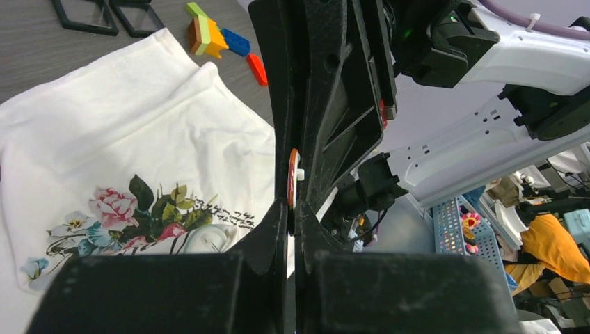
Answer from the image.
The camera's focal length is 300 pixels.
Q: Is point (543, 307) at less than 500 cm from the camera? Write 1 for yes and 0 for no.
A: 1
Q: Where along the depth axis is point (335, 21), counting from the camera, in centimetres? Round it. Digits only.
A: 14
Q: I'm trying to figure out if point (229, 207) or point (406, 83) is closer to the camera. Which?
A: point (229, 207)
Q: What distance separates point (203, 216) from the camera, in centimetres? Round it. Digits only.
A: 41
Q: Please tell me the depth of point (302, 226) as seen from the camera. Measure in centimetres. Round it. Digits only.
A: 10
